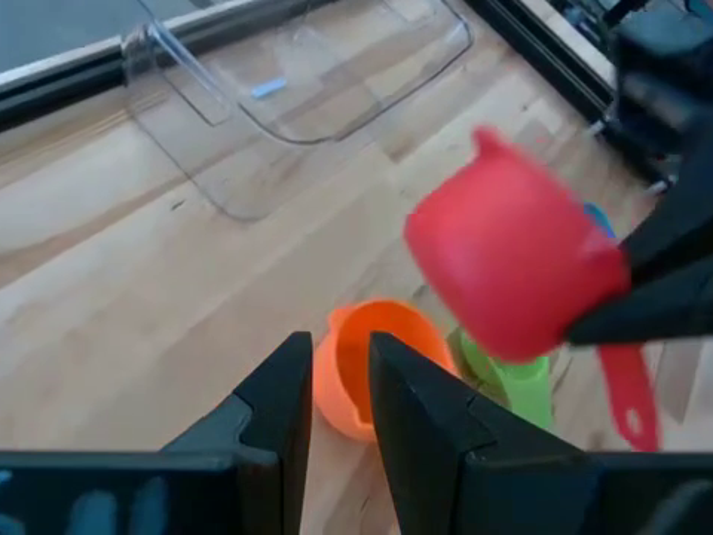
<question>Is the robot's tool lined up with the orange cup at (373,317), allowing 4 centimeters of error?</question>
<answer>no</answer>
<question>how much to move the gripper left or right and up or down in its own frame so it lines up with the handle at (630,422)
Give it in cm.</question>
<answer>To center the handle at (630,422) on the tool axis, the gripper moves 12.8 centimeters to the right and 7.2 centimeters down.</answer>
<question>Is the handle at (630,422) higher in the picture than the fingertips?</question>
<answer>No.</answer>
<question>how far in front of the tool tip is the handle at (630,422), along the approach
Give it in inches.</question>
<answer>I'd say 2.8 inches.</answer>
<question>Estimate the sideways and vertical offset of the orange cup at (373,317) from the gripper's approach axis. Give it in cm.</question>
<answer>The gripper should go 3.5 centimeters to the right and 7.8 centimeters down.</answer>
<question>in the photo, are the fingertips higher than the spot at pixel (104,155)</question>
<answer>No.</answer>
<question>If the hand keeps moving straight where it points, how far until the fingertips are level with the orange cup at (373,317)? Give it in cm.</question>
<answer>Something like 18.5 centimeters.</answer>
